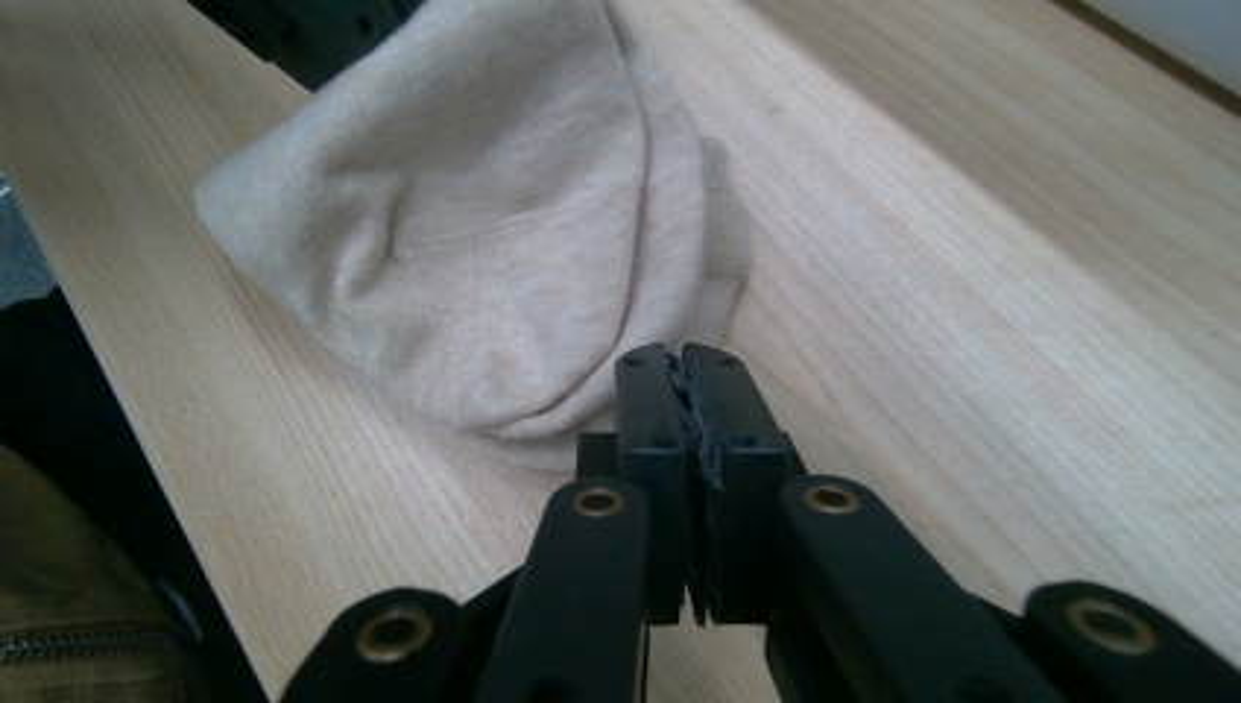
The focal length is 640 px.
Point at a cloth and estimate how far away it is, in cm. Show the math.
Position in the image: (484, 238)
Edge pixels: (338, 355), (671, 92)
Apparent span = √((671 − 338)² + (355 − 92)²) = 424 px
Actual span ≈ 8.7 cm
Depth = focal length × actual span ÷ apparent span = 640 × 8.7 ÷ 424 = 13.1 cm
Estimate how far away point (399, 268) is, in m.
0.119
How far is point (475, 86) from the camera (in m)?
0.115
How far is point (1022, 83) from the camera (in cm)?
13.7
